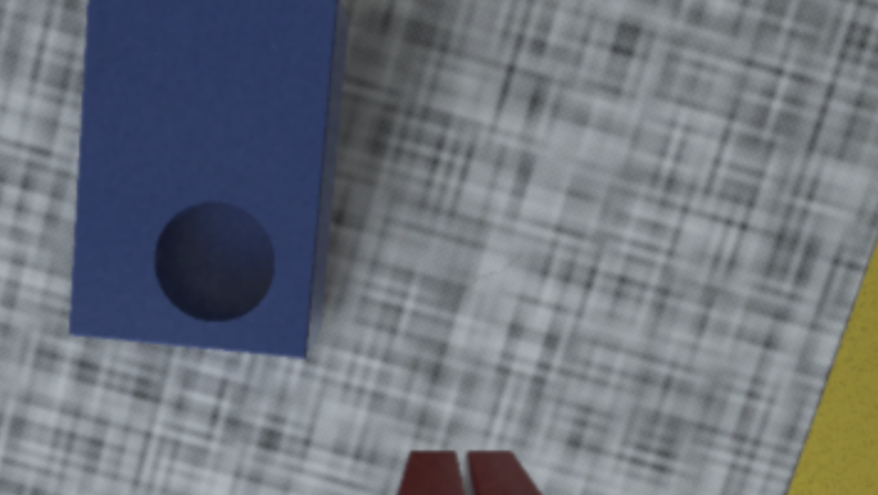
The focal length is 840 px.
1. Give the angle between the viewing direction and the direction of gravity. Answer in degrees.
6
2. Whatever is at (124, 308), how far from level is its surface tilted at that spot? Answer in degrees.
0
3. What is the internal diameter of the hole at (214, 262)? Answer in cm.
2.5
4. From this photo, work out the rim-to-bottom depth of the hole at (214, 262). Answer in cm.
0.9
